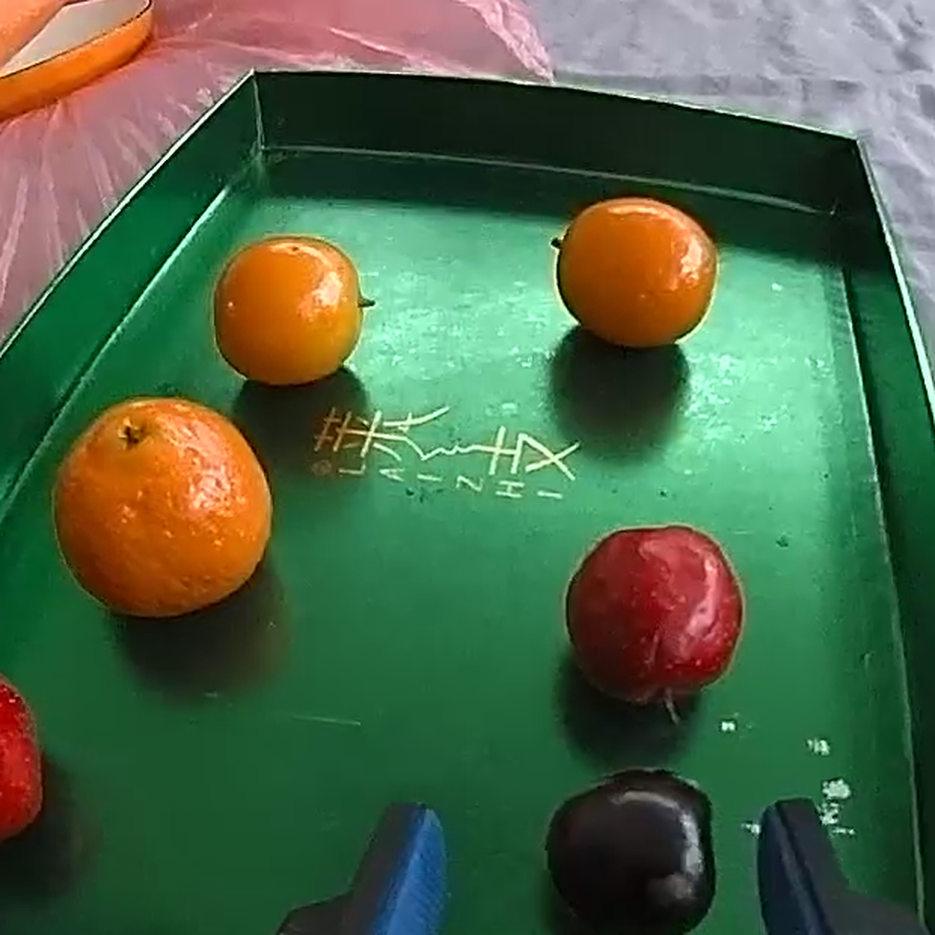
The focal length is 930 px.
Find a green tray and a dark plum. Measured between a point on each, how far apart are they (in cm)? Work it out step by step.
Green tray: at (929, 539), depth ~ 19.0 cm
Dark plum: at (635, 855), depth ~ 14.0 cm
Offset across the image ~ 8.3 cm
Depth offset = 19.0 - 14.0 = 5.0 cm
Straight-line distance = sqrt(offset across the image**2 + depth offset**2) = sqrt(8.3**2 + 5.0**2) = 9.7 cm
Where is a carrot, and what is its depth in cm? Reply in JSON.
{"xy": [9, 41], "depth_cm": 37.3}
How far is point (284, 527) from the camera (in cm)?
19.7
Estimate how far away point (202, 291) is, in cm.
24.7
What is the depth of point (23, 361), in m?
0.191
